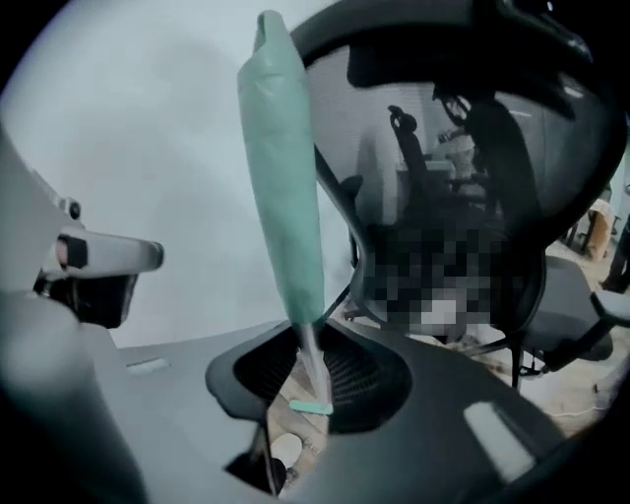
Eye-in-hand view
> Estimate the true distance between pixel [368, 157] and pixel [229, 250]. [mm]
about 954 mm
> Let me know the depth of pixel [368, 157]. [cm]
about 84.4 cm
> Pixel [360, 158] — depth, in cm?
about 77.9 cm
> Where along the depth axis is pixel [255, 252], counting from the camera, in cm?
about 44.0 cm
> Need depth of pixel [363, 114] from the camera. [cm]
about 73.0 cm
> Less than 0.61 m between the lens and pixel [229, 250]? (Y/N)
Y
